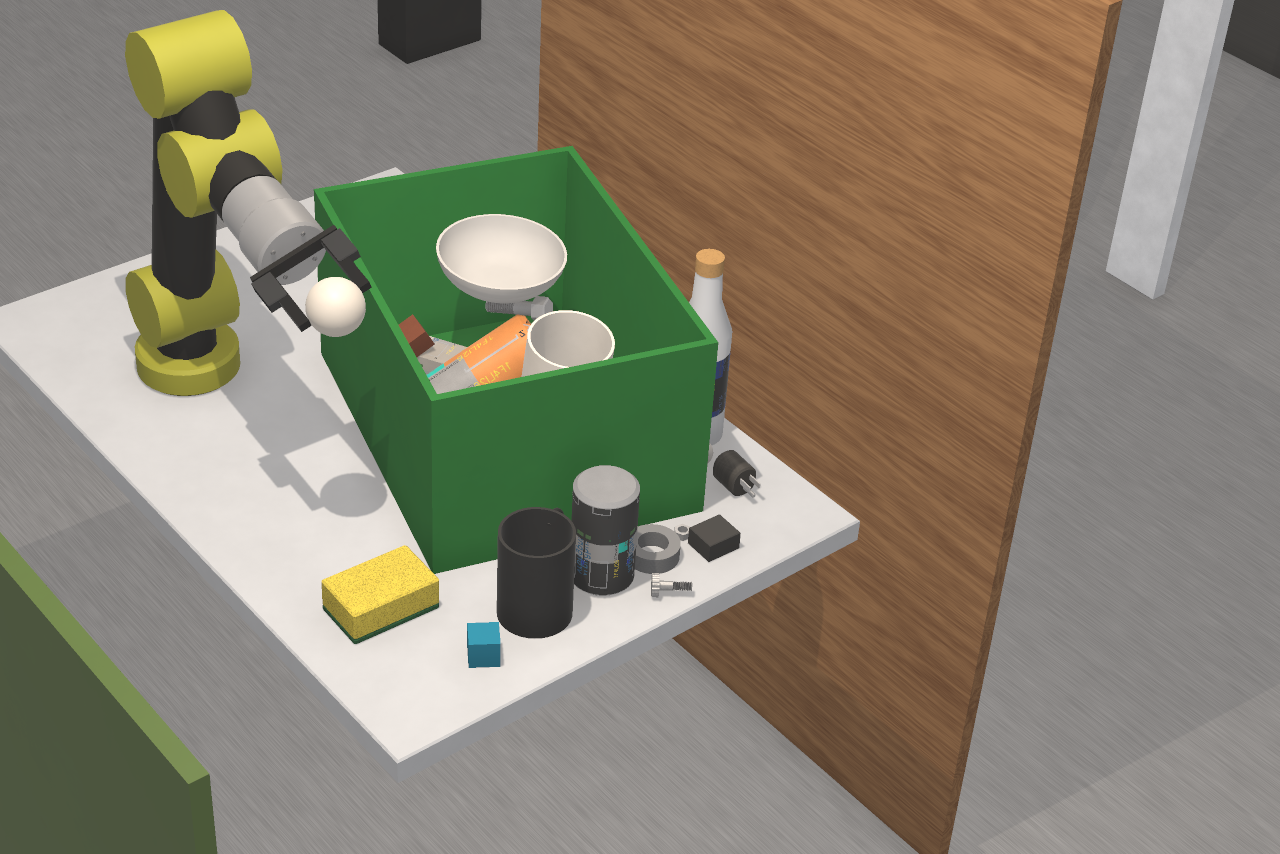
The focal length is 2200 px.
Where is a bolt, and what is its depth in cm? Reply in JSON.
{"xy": [667, 585], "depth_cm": 220.4}
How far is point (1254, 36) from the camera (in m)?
4.658
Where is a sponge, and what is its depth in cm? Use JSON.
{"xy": [380, 594], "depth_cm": 213.7}
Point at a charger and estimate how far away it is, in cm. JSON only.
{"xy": [735, 473], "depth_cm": 232.3}
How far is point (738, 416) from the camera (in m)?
2.858
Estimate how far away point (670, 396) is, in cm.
220.5
